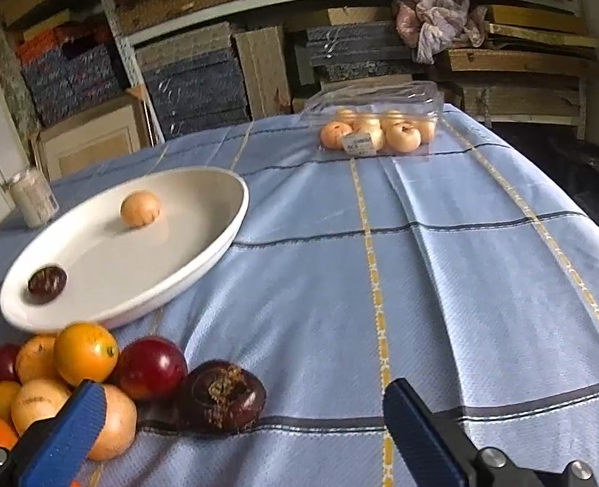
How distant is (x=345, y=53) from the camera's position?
1.172 metres

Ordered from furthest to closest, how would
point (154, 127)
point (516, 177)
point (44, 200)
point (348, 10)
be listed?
point (154, 127)
point (348, 10)
point (44, 200)
point (516, 177)

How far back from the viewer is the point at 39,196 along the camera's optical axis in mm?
442

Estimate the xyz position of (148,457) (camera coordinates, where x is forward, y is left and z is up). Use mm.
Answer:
(149, 76, -111)

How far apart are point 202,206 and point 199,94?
113.1 cm

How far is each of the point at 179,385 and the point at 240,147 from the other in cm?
42.4

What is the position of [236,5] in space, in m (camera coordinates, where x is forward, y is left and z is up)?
(1.074, 0.186, 0.874)

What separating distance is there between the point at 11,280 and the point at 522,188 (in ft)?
1.691

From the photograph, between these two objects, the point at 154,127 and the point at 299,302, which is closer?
the point at 299,302

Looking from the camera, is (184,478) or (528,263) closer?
(184,478)

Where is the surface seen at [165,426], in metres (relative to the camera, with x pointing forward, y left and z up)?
(0.164, 0.070, -0.098)

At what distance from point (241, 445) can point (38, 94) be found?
1.869 metres

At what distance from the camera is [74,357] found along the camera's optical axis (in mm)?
149

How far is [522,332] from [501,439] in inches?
2.80

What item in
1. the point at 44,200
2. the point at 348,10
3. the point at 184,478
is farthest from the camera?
the point at 348,10

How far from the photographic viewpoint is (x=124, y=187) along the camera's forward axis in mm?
392

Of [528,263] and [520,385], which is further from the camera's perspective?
[528,263]

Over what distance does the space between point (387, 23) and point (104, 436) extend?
4.562 ft

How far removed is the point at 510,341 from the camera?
0.577 feet

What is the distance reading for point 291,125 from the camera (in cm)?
56.8

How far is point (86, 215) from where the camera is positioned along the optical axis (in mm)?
368

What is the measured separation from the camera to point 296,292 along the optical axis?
0.791ft

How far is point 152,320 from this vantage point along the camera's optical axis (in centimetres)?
23.6
